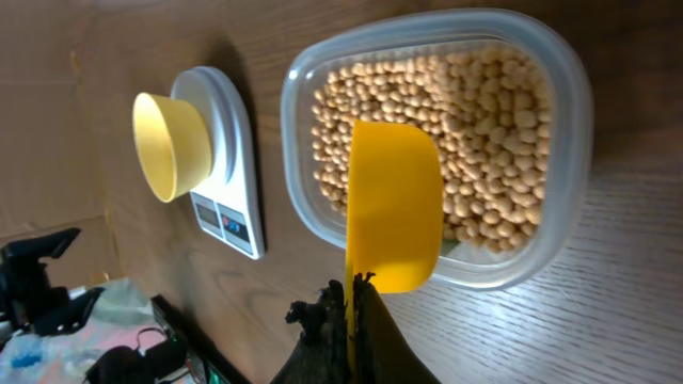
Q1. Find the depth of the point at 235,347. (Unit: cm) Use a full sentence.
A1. In this image, the depth of the point at 235,347 is roughly 55.2cm.

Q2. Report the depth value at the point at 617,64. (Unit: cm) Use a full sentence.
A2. From where the picture was taken, the point at 617,64 is about 15.6cm away.

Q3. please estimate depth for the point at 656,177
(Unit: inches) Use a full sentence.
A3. The distance between the lens and the point at 656,177 is 6.1in.

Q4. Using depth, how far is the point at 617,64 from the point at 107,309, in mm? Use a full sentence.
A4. The segment joining the point at 617,64 and the point at 107,309 has a length of 1328mm.

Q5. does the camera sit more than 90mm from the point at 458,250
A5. Yes

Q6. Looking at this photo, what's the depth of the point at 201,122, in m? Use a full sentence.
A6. The camera is separated from the point at 201,122 by 0.367m.

